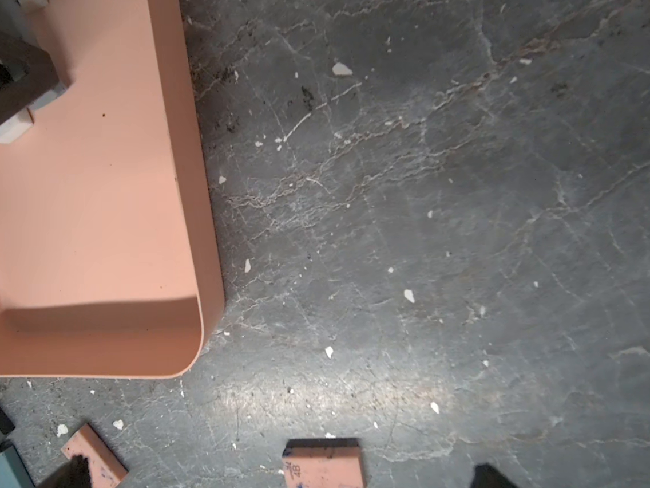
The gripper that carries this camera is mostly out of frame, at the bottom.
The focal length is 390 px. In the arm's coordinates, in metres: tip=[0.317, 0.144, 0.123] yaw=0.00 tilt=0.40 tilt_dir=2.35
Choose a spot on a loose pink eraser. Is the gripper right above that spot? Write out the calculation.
Loose pink eraser: at (324, 472)
Spot straight below the gripper: (349, 324)
Error right in the picture ≈ -0.009 m
Error up in the picture ≈ -0.079 m
Picture right, in the arm's axes = (cos(yaw), sin(yaw)) = (cos(0.00), sin(0.00)) = (1.000, 0.000)
Picture up, in the arm's axes = (-sin(yaw), cos(yaw)) = (0.000, 1.000)
Move = error right · picture right + error up · picture up = -0.009 · (1.000, 0.000) + (-0.079) · (0.000, 1.000) = (-0.009, -0.079) m
New position = tip + move = (0.317, 0.144) + (-0.009, -0.079) = (0.308, 0.065) m
Distance to move = √((-0.009)² + (-0.079)²) = 0.080 m
Lined up (within 0.02 m)? 0.080 ≥ 0.02, so no
